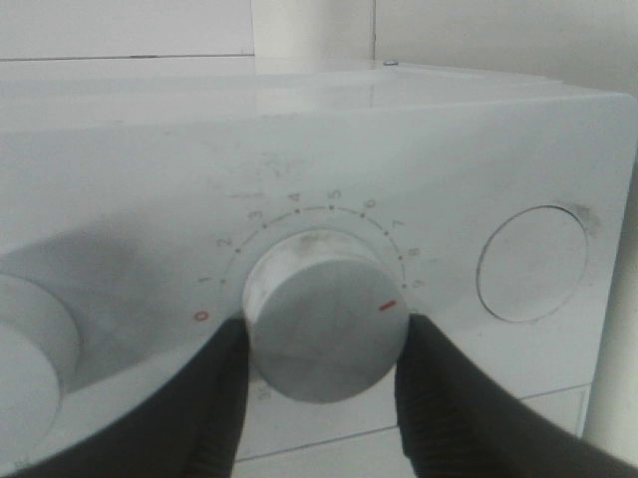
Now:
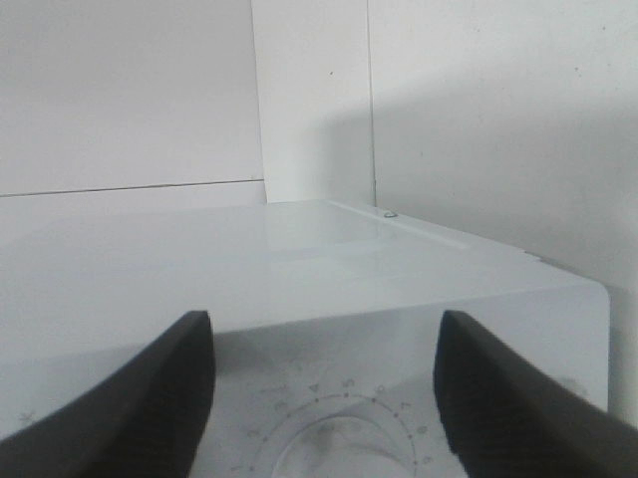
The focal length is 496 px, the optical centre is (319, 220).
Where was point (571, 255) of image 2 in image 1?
[596, 84]
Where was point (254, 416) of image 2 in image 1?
[225, 224]
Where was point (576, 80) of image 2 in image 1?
out of view
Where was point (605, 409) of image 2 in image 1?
[617, 243]
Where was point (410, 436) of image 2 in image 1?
[400, 257]
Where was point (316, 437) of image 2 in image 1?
[295, 247]
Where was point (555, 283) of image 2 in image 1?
[582, 94]
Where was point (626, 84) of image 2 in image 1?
out of view
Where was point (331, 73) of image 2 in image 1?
out of view
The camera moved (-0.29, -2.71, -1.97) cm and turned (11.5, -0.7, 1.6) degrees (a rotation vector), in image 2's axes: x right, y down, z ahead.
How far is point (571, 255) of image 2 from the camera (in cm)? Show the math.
Same point in image 1: (596, 84)
Lens distortion: small
Corrected for the turn = (596, 84) rotated by (-11.5, 0.7, -1.6) degrees = (592, 179)
Disparity in y = 179 - 255 = -76 px
Pixels from centre = 179 - 220 = -41 px
Depth = (focal length · move down - pixels from centre · move ahead) / disparity = (496 · (-2.71) - (-41) · (-1.97)) / (-76) = (-1344.16 - 80.77) / (-76) = -1424.93 / (-76) = 18.7 cm
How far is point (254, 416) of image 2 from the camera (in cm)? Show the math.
Same point in image 1: (225, 224)
Lens distortion: small
Corrected for the turn = (225, 224) rotated by (-11.5, 0.7, -1.6) degrees = (231, 328)
Disparity in y = 328 - 416 = -88 px
Pixels from centre = 328 - 220 = 108 px
Depth = (focal length · move down - pixels from centre · move ahead) / disparity = (496 · (-2.71) - 108 · (-1.97)) / (-88) = (-1344.16 - (-212.76)) / (-88) = -1131.4 / (-88) = 12.9 cm
